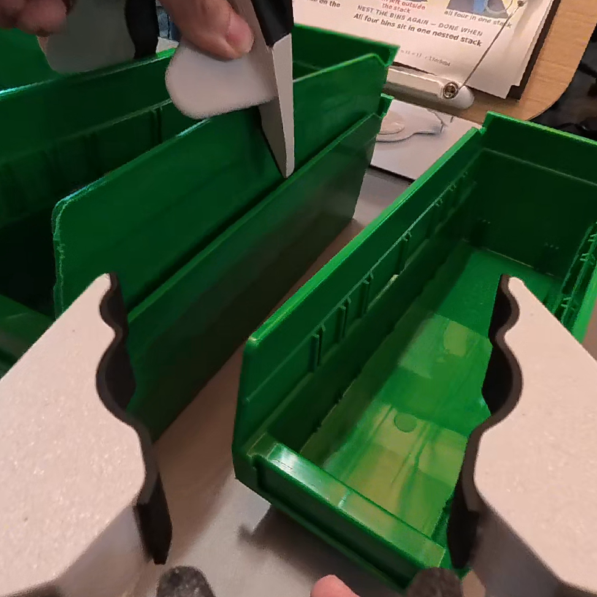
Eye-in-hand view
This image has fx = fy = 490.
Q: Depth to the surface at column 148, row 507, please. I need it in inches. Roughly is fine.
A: Estimated at 3 in.
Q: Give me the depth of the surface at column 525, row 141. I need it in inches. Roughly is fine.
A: It's 14 in away.
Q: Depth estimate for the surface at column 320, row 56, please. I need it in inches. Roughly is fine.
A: It's roughly 14 in from the lens.
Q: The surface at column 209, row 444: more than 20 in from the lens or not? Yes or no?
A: no
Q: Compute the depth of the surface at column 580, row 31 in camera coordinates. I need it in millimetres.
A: 351 mm or so.
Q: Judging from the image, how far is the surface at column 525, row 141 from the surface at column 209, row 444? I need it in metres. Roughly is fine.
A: Just about 0.29 m.
